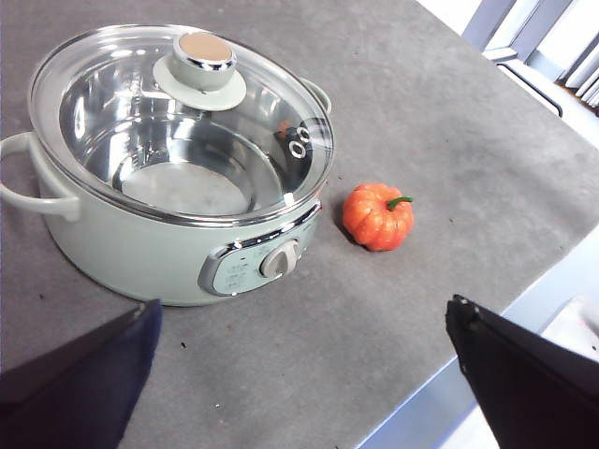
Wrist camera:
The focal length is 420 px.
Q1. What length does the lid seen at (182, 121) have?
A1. roughly 23.0cm

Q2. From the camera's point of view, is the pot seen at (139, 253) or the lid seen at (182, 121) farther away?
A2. the lid

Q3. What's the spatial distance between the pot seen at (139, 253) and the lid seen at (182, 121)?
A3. roughly 19.7cm

